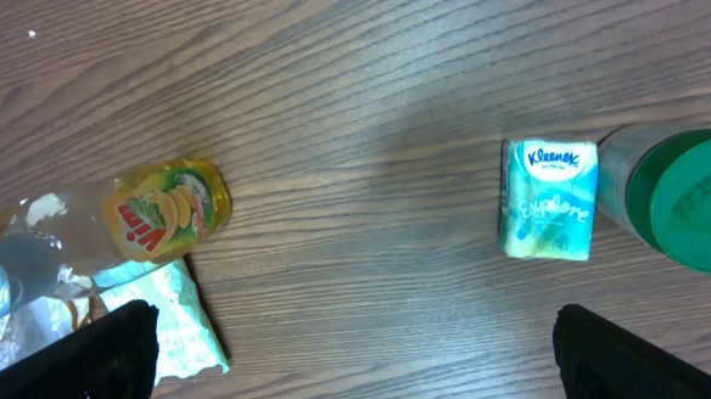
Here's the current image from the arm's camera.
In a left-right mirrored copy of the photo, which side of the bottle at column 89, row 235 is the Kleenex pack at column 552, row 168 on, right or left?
left
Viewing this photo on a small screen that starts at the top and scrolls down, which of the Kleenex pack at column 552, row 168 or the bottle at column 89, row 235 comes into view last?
the bottle
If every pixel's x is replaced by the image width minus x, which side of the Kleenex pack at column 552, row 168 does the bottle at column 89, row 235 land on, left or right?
right
